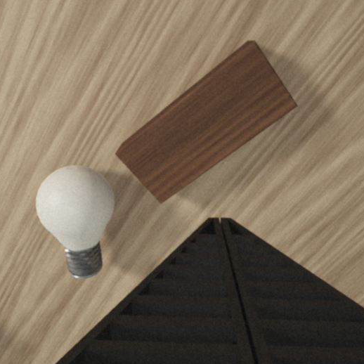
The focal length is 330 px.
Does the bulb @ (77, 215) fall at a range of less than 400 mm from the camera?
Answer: Yes.
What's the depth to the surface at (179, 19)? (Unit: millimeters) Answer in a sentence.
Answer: The surface at (179, 19) is at a depth of 204 mm.
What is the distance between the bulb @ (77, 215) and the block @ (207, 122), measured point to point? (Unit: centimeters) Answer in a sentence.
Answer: The estimated distance from the block @ (207, 122) to the bulb @ (77, 215) is 10.0 cm.
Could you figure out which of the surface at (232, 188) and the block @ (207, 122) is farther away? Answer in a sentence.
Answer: Comparing how far the surface at (232, 188) and the block @ (207, 122) are from the camera, the farther is the surface at (232, 188).
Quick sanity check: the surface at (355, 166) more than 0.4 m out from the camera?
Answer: No.
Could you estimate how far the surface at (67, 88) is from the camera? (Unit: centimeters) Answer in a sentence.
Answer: The camera is separated from the surface at (67, 88) by 22.2 cm.
